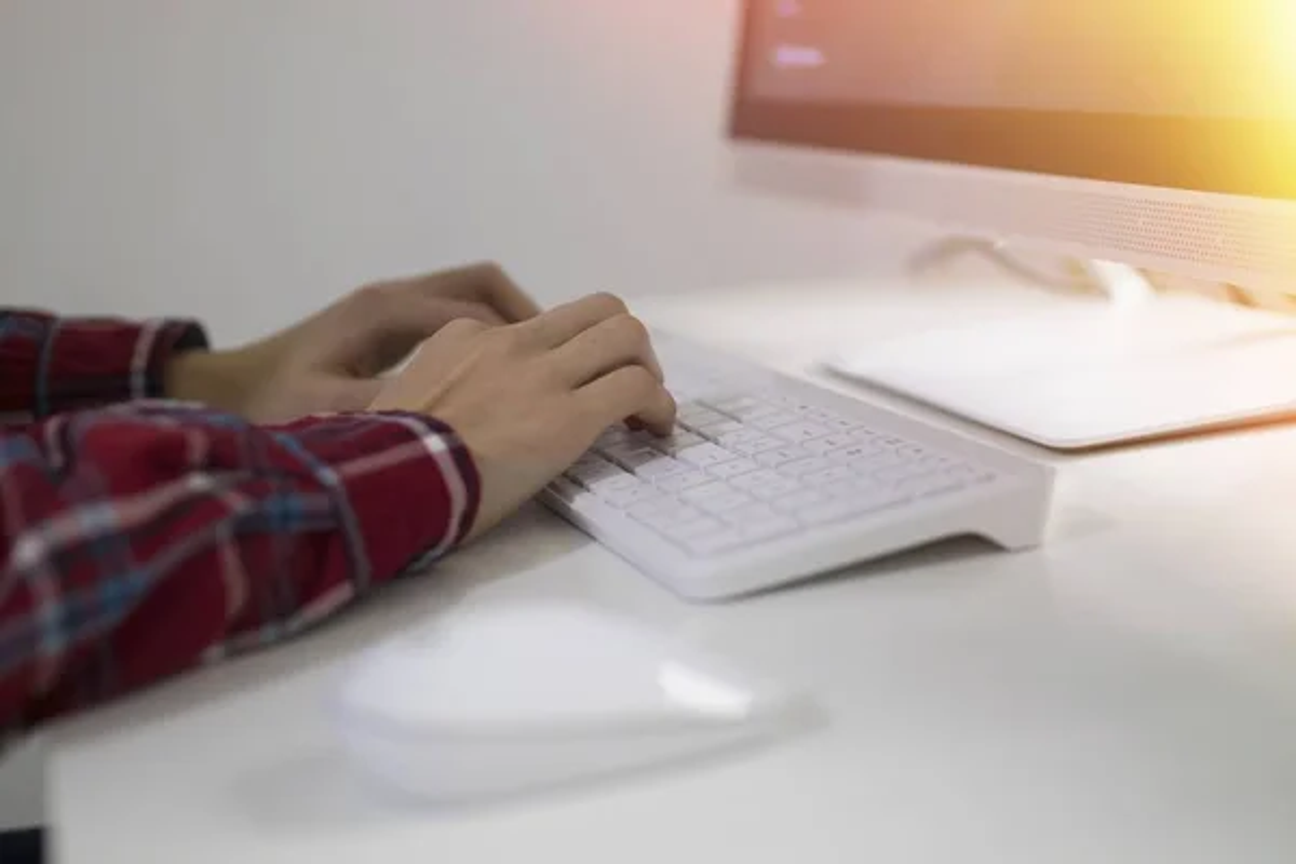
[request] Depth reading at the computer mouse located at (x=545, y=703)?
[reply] 19 in.
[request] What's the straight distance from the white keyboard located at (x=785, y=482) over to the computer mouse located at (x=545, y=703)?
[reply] 7 in.
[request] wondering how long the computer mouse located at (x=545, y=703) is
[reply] 5 in.
